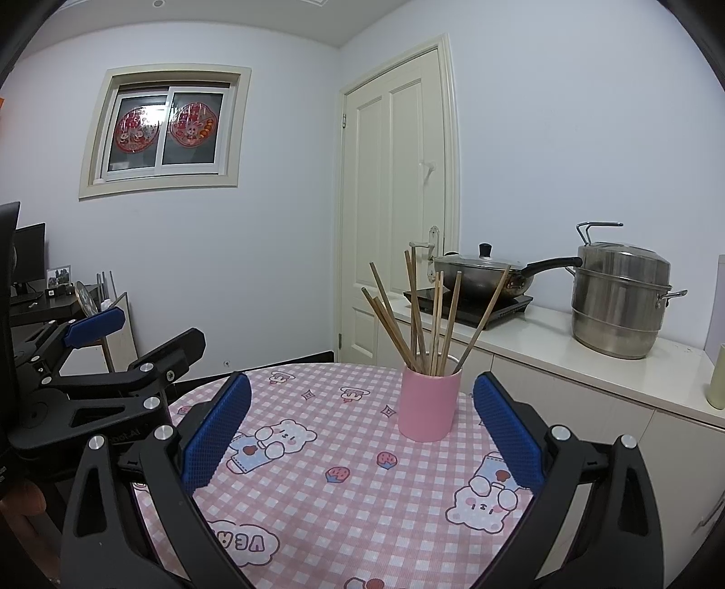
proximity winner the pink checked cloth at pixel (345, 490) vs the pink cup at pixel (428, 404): pink checked cloth
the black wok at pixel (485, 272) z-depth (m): 0.652
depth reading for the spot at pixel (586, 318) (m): 0.477
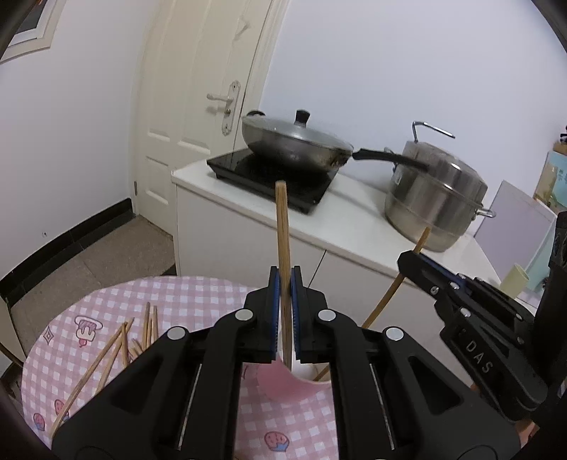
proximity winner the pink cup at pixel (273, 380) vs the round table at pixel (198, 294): pink cup
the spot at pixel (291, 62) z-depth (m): 0.688
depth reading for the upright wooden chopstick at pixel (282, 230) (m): 0.117
